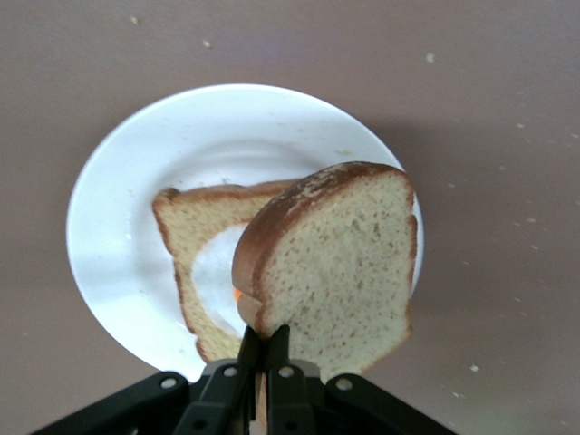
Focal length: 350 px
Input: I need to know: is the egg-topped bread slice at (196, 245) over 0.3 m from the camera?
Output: No.
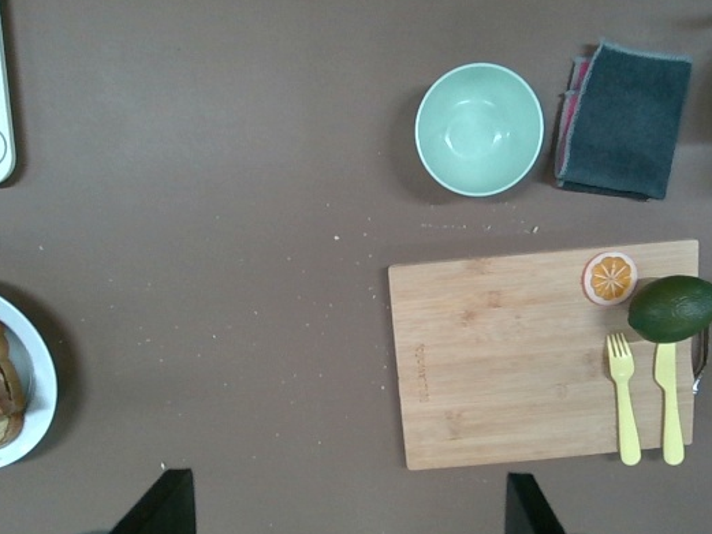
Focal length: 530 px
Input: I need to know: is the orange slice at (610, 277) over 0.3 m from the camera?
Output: Yes.
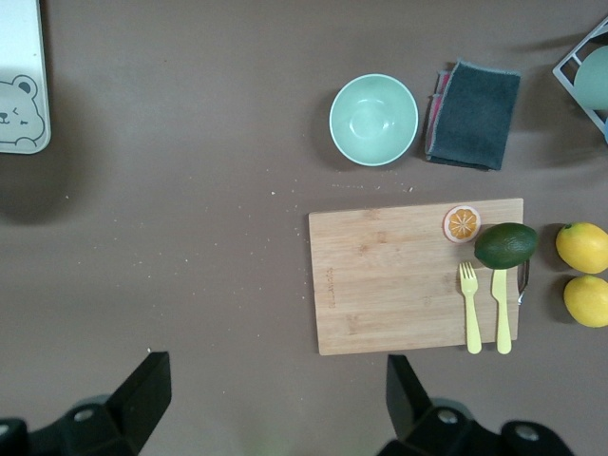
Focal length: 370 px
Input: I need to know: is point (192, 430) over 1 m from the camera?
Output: No.
